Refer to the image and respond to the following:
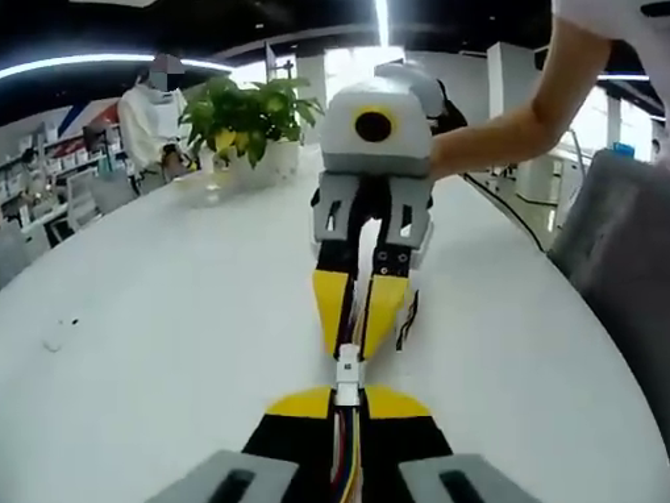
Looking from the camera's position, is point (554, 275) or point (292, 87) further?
point (292, 87)

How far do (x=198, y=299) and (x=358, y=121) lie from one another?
0.768 ft

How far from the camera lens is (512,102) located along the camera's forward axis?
3.775 meters

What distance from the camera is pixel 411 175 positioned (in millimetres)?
191

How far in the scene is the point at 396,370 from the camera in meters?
0.174

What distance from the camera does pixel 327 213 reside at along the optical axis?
0.604 ft

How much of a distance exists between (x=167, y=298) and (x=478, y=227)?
436 millimetres

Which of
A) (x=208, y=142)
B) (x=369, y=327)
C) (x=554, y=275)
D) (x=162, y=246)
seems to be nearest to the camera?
(x=369, y=327)

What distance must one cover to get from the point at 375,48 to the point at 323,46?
3.418 feet

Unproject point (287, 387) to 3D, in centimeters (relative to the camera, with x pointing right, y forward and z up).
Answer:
(-3.3, 16.8, -9.1)

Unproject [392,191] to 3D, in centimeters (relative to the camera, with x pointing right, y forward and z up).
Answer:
(4.0, 18.8, 4.2)

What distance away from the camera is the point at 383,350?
7.58 inches

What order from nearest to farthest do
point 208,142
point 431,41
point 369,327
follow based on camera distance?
point 369,327 → point 208,142 → point 431,41

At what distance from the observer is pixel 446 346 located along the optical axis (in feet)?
0.613

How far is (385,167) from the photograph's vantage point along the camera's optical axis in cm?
18.8

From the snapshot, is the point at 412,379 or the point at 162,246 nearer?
the point at 412,379

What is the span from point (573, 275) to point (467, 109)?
563.3cm

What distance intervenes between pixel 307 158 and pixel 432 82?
1093mm

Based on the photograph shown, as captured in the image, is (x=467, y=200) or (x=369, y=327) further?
(x=467, y=200)

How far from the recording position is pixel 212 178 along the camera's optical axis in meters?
0.625

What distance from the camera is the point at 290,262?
32.8 centimetres

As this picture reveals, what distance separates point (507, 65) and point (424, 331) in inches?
225.09

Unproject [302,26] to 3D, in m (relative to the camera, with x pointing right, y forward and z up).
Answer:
(-0.651, 3.699, 3.977)
